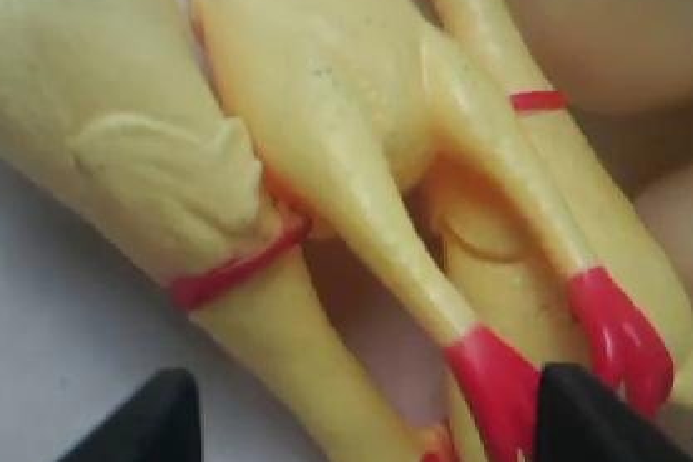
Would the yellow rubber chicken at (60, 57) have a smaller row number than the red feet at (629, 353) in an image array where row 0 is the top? Yes
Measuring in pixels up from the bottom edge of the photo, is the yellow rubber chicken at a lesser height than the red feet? No
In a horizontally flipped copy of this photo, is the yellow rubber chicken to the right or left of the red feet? Right
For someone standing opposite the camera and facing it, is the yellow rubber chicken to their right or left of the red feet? Right
